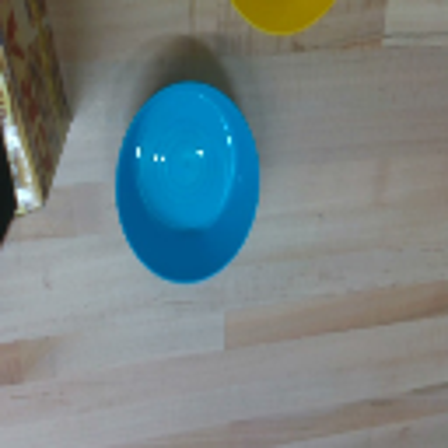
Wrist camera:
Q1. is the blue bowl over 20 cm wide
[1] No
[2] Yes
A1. 1

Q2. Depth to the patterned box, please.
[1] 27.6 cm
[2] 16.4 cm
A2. 1

